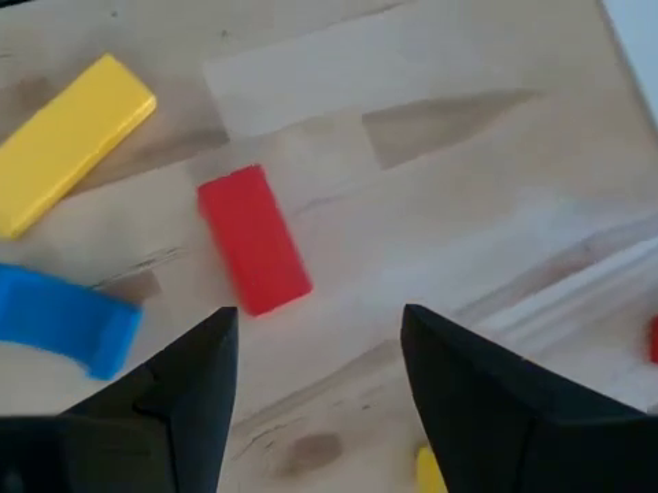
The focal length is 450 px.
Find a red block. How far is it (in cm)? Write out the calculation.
Pixel: (254, 240)
Edge pixels: (225, 176), (280, 306)
Span in pixels = sqrt((280 - 225)^2 + (306 - 176)^2) = 141 px
True span: about 6.0 cm
Depth = focal length * true span / span in pixels = 450 * 6.0 / 141 = 19.1 cm
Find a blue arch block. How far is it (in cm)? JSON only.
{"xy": [50, 318], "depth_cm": 18.5}
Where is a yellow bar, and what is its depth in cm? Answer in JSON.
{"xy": [55, 144], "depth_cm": 19.0}
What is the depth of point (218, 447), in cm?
8.5
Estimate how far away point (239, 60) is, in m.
0.224
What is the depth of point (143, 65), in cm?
21.4
